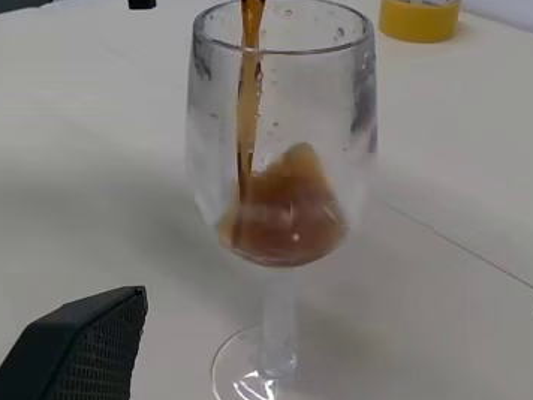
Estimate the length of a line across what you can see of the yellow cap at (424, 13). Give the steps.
True size ≈ 8.5 cm
Endpoints: (382, 9), (458, 17)
Size in the image = sqrt((458 - 382)^2 + (17 - 9)^2) = 76 px
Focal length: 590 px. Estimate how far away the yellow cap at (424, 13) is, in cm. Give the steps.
Depth = focal length * true size / size in the image = 590 * 8.5 / 76 = 66.0 cm
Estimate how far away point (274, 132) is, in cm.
19.2
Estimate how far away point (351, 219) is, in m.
0.223
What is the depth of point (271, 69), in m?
0.182
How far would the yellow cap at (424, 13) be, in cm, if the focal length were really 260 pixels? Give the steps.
Depth = focal length * true size / size in the image = 260 * 8.5 / 76 = 29.1 cm
